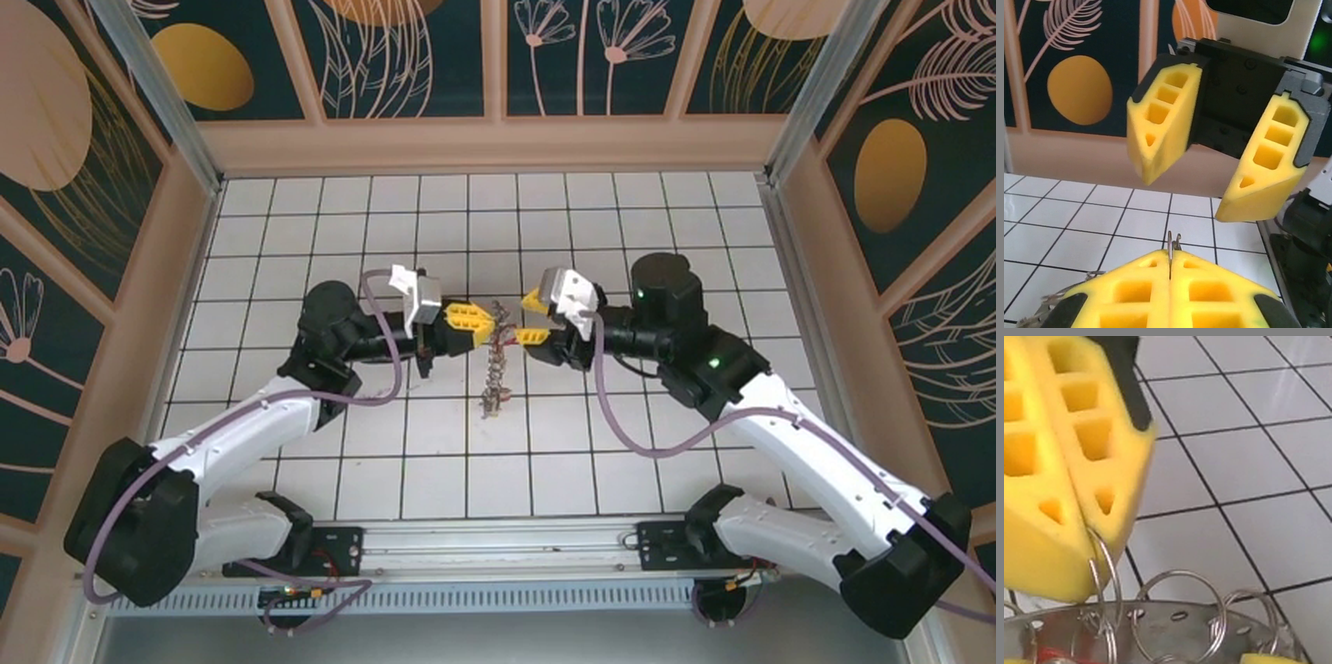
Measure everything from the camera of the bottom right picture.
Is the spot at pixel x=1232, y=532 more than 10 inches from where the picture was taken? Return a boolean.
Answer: true
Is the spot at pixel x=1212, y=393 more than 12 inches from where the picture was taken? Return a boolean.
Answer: true
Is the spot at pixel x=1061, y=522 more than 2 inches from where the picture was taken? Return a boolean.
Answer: true
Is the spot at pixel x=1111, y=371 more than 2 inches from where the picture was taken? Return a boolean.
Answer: true
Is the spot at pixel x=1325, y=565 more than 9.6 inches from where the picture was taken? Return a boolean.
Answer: true
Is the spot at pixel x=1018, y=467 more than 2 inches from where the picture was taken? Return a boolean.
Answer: true
